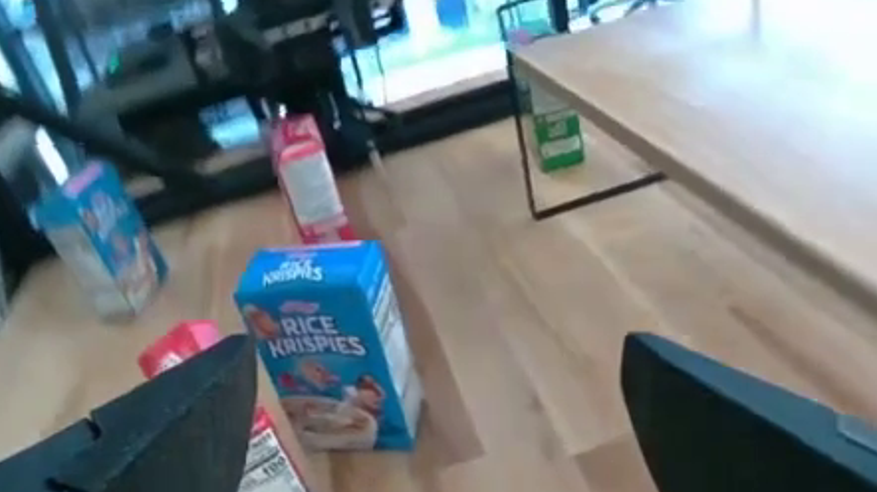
Question: If the red box near [300, 159] were pushed a little toward the right edge of the frame, would it get farther from the centre?
(1) no
(2) yes
Answer: (1) no

Question: Which side edge, left or right, could the red box near [300, 159] reach with the shorter sideways trip?
(1) right
(2) left
Answer: (2) left

